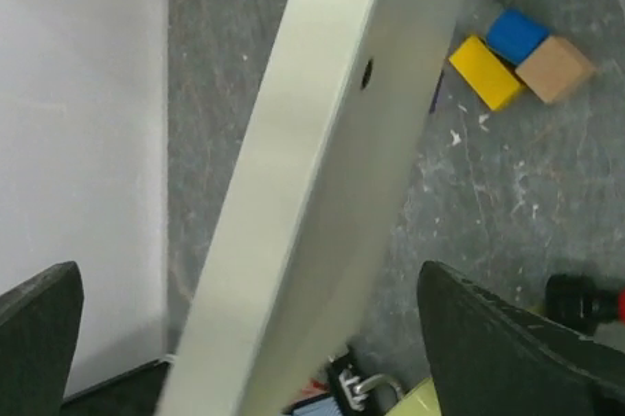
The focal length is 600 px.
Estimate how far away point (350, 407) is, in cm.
49.6
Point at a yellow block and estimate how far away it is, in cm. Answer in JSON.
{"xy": [496, 84], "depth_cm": 40.3}
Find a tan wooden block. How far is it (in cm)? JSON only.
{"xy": [557, 70], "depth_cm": 36.1}
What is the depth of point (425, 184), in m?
0.464
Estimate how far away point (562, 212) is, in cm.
39.6
